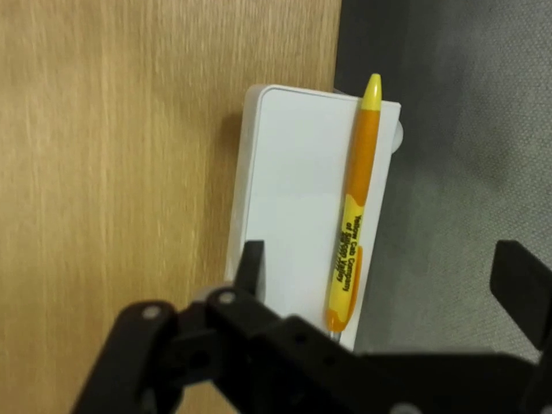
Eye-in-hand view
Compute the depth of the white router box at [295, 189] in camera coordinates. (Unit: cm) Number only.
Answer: 19
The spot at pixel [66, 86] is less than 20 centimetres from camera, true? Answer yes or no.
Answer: no
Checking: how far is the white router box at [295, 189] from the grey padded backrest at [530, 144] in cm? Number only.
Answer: 14
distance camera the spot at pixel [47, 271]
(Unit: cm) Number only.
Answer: 27
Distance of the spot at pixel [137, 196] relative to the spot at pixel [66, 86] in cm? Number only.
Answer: 7
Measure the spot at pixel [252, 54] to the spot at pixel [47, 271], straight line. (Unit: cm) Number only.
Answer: 18
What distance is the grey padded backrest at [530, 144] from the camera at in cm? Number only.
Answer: 23
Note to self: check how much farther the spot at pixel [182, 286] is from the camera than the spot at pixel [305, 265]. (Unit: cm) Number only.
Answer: 9
